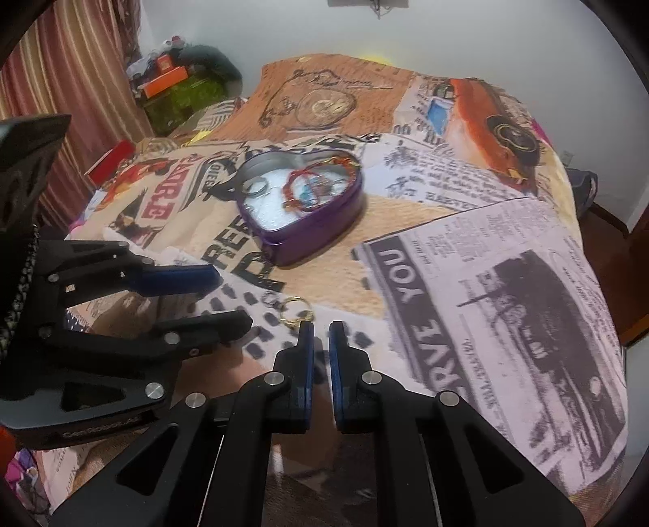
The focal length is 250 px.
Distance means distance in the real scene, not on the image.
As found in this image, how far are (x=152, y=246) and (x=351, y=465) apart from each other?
23.8 cm

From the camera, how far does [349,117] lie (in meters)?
0.41

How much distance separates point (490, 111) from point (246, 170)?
586 mm

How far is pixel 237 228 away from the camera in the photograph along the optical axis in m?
0.19

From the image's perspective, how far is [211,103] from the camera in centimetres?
128.9

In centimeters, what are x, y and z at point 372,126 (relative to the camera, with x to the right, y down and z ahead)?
(9.8, -24.5, 37.6)

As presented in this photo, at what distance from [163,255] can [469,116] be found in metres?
0.62

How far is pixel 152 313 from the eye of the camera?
0.14 meters

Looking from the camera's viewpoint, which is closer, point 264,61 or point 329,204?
point 329,204

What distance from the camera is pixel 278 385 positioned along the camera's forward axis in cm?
7.3

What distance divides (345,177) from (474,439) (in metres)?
0.17

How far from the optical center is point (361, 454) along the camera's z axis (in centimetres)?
8.9

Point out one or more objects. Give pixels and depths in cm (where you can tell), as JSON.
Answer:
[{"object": "small silver ring", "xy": [268, 299]}, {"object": "gold ring", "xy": [296, 309]}, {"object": "purple heart-shaped tin", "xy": [324, 230], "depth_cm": 16.4}]

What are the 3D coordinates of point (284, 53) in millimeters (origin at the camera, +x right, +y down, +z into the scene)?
(-182, -1260, 1060)

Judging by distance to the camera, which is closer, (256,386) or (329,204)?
(256,386)

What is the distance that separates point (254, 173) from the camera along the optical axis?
0.20 m

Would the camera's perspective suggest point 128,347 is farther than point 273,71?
No

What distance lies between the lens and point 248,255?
0.575 ft
